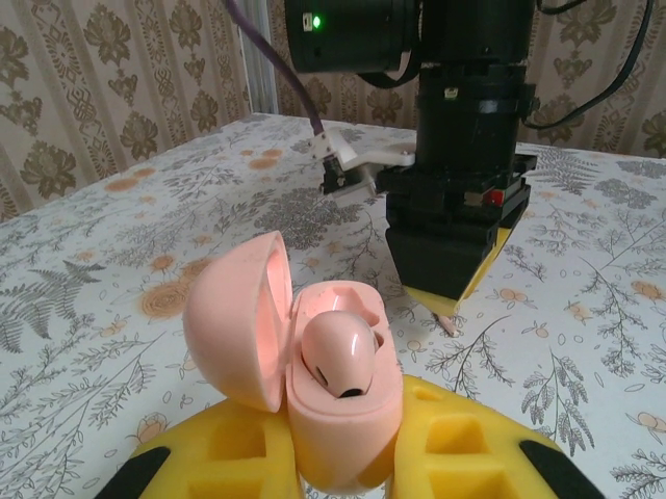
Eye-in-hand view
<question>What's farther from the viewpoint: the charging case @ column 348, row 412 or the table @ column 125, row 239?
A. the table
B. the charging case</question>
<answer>A</answer>
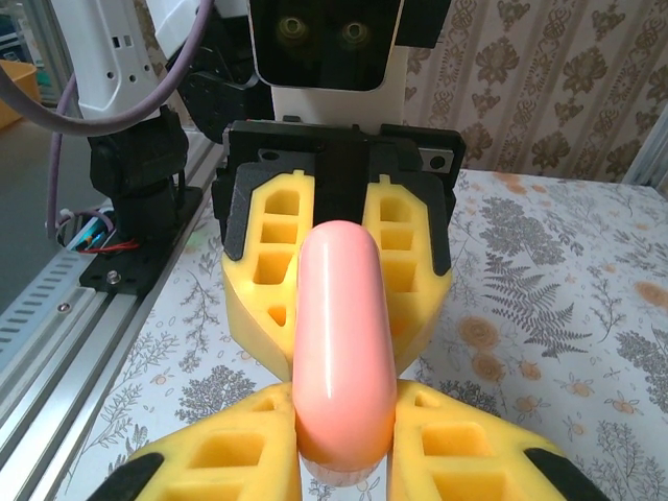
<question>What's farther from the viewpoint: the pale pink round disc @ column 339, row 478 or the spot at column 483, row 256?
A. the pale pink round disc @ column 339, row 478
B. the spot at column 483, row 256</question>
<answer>B</answer>
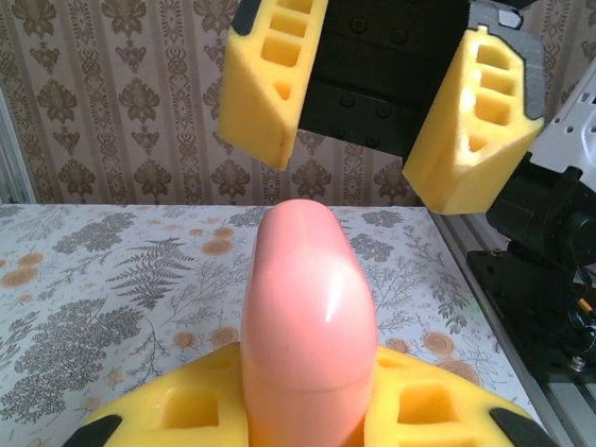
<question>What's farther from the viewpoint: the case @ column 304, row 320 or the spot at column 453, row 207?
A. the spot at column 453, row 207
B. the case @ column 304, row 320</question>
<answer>A</answer>
